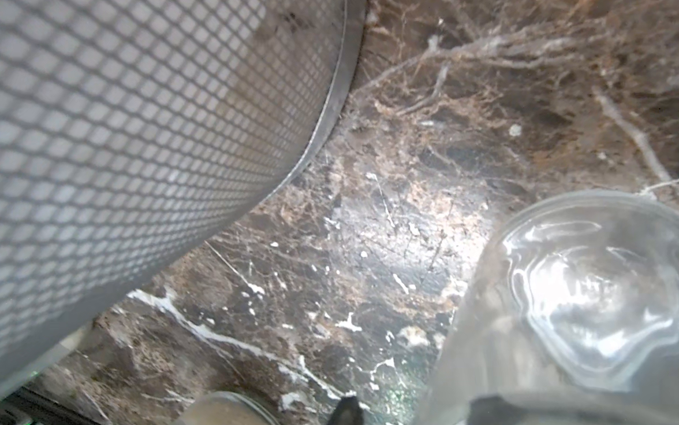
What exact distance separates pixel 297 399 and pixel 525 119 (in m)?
0.204

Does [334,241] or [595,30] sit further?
[334,241]

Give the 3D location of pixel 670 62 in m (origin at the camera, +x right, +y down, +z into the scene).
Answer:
(0.095, -0.040, 0.093)

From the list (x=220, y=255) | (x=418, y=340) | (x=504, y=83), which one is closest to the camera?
(x=504, y=83)

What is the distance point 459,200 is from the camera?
0.473 ft

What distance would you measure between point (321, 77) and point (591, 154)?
0.302 feet

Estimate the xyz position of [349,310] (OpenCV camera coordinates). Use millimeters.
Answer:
(7, 45, 198)

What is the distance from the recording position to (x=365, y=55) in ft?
0.469

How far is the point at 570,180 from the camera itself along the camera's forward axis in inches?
4.70

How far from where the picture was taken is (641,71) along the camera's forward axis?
0.098 meters

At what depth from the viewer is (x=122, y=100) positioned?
0.078 m

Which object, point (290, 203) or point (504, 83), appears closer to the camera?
point (504, 83)

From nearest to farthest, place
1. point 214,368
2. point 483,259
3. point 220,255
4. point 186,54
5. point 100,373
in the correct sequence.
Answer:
point 186,54 → point 483,259 → point 220,255 → point 214,368 → point 100,373

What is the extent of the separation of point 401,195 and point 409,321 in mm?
59

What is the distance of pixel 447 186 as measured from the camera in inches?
5.69

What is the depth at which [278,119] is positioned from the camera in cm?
12.2

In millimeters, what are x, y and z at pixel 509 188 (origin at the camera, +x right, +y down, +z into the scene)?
(62, -8, 132)

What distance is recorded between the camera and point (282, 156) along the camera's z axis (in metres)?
0.139

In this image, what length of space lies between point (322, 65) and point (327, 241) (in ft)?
0.273

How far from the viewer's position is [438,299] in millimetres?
167

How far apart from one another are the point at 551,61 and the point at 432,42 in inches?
1.58

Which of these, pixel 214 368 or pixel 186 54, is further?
pixel 214 368

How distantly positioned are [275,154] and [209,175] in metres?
0.029
